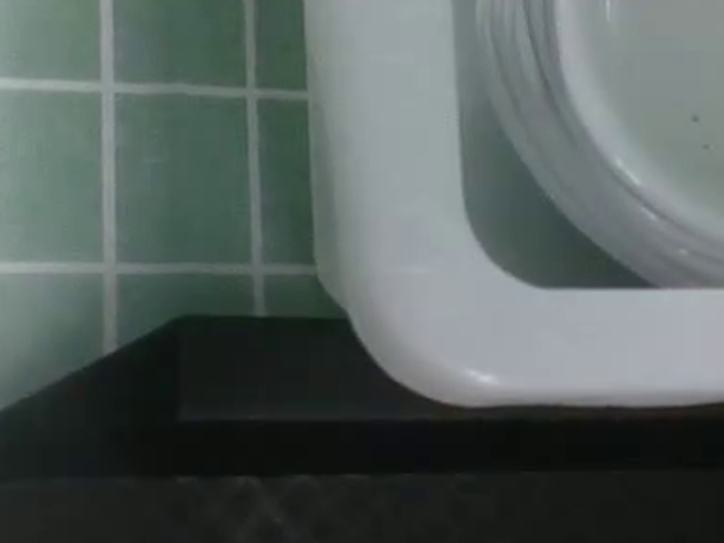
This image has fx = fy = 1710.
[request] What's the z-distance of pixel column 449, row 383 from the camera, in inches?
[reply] Around 12.6 in.
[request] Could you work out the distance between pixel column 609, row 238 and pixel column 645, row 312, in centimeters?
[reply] Around 10.0 cm.
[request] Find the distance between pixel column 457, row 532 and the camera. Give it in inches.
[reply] Around 17.5 in.
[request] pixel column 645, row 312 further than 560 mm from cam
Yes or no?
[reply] No.
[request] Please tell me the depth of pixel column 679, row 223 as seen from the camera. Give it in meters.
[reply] Around 0.398 m.
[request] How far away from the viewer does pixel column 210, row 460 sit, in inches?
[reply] Around 16.6 in.
